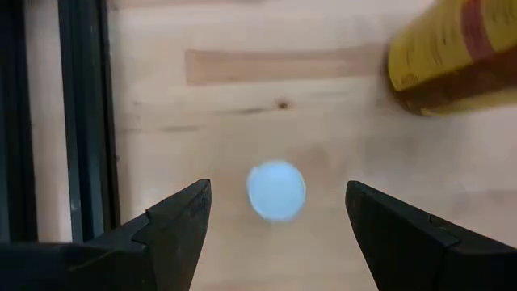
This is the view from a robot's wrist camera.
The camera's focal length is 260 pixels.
> How wide should I open the fingers to get around the small pale-blue capped bottle?
1.0 inches
> Camera-to-black rail range?
6.1 inches
